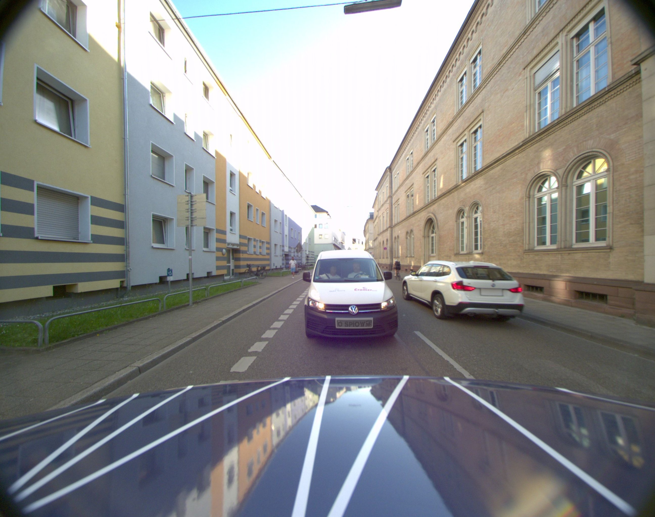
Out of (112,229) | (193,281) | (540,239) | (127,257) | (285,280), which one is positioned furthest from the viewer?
(285,280)

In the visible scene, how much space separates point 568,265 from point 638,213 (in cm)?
209

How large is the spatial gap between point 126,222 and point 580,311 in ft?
47.5

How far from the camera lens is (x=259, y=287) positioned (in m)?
13.1

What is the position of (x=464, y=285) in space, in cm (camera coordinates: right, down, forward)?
(300, 54, 509)

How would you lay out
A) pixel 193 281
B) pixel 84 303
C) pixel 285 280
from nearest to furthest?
pixel 84 303, pixel 193 281, pixel 285 280

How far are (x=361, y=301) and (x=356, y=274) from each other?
1650mm

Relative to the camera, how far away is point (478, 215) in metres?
12.3

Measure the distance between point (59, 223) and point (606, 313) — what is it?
1468 cm

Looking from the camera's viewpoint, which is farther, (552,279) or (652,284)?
(552,279)

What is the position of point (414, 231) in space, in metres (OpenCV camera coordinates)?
(8.17, -2.81, 22.06)

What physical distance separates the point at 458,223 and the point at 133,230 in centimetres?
1591

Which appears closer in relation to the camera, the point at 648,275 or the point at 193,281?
the point at 648,275

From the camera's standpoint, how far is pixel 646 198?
4.99 metres

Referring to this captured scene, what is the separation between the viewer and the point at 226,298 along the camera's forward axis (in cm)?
932

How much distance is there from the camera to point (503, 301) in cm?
464

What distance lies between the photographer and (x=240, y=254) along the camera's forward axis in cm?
1691

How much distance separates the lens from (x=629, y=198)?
560 centimetres

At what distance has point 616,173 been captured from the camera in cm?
586

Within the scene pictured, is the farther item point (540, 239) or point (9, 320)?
point (540, 239)

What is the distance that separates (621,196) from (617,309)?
9.32 feet

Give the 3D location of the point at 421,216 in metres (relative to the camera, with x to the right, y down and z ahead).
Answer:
(8.06, -3.82, 19.91)

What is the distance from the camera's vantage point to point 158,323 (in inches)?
229
